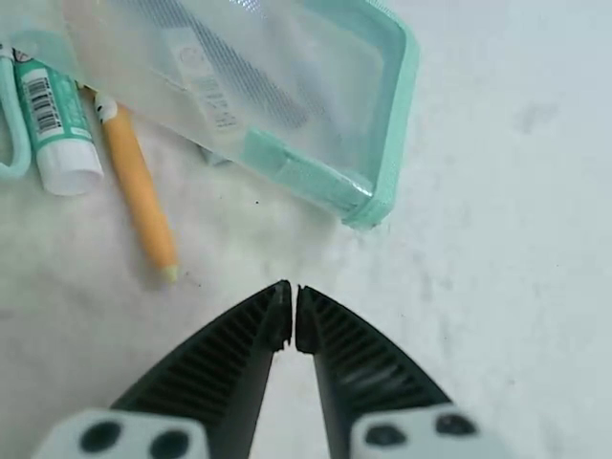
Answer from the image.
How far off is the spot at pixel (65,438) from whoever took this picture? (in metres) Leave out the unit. 0.071
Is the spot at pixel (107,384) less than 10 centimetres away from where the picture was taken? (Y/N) N
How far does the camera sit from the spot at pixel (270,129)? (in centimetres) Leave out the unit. 19.3
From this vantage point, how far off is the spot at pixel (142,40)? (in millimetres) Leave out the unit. 177
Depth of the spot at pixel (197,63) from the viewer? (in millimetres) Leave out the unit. 185
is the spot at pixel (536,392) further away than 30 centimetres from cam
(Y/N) N
